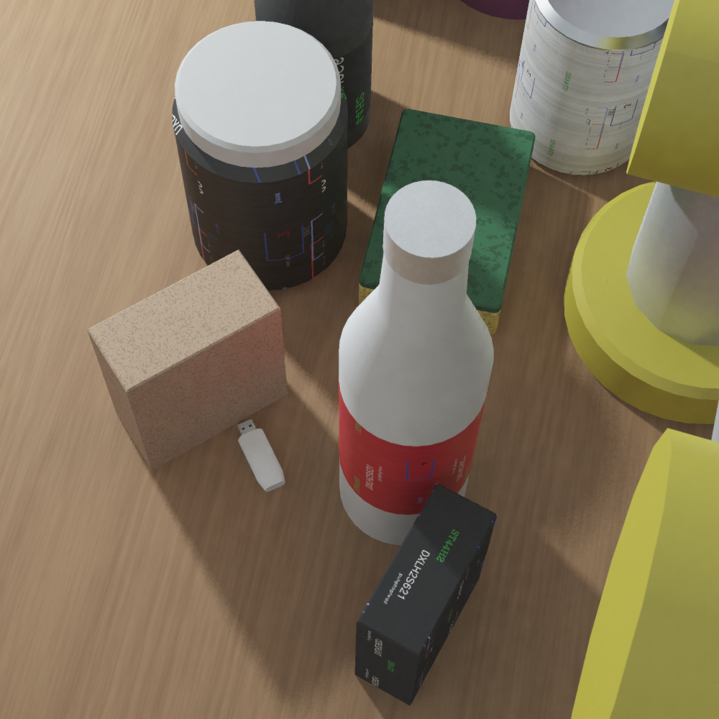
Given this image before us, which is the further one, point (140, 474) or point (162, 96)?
point (162, 96)

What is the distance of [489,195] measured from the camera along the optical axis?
0.688m

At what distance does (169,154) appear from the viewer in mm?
733

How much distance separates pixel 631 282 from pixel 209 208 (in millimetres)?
206

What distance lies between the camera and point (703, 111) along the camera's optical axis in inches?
19.47

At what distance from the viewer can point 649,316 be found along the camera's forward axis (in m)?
0.646

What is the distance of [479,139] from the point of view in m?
0.704

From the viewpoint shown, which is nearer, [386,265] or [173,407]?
[386,265]

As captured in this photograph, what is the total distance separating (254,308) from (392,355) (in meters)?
0.117

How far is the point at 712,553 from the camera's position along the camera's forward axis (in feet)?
0.925

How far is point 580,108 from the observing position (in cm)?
67.5

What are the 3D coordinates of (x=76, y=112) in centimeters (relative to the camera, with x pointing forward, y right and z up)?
(74.5, -15.6, 13.6)

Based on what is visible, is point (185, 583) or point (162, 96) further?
point (162, 96)

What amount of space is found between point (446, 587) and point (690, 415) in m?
0.180

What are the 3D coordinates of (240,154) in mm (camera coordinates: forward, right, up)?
(591, -52, 89)

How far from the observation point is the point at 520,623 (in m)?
0.615

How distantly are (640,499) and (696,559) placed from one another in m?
0.060
